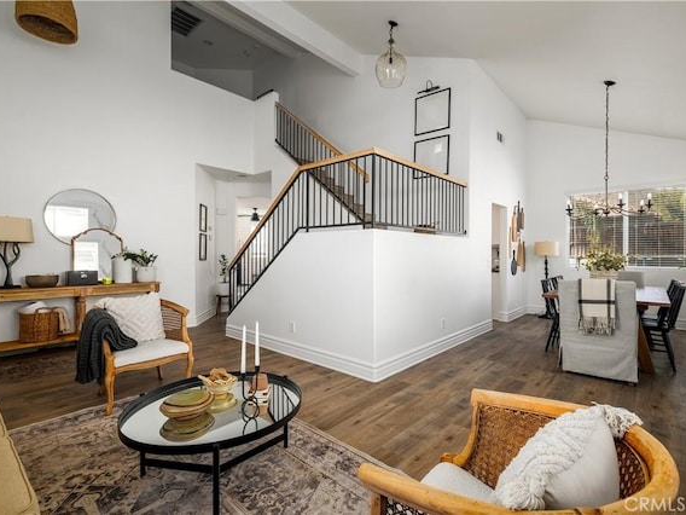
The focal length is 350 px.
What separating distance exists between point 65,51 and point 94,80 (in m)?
0.44

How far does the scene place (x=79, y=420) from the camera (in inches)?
107

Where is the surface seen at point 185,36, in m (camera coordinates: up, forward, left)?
(4.86, 7.84, 3.47)

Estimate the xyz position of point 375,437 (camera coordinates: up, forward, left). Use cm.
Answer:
(-126, 246, -23)

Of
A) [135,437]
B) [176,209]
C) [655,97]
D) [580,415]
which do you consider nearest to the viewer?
[580,415]

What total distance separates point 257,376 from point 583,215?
710 cm

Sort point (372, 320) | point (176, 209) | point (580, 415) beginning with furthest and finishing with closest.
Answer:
point (176, 209) > point (372, 320) > point (580, 415)

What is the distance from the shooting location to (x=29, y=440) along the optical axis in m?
2.43

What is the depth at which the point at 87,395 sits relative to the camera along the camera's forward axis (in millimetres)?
3219

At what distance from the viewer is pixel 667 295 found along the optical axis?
4.05 meters

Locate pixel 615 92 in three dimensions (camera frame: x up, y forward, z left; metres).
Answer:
(2.25, 4.69, -3.71)

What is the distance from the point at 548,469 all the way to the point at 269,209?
4367 mm

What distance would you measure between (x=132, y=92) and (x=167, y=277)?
2.97 m

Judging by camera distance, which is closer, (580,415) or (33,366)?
(580,415)

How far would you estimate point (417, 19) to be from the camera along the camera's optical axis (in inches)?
174

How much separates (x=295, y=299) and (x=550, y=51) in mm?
4278

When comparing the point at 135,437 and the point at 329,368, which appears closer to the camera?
the point at 135,437

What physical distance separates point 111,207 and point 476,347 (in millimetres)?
5709

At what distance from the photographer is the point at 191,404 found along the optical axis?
6.46 ft

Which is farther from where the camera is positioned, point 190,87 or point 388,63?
point 190,87

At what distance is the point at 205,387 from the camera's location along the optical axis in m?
2.19

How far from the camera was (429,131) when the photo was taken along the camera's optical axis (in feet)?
18.3

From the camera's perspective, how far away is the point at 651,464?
87 centimetres
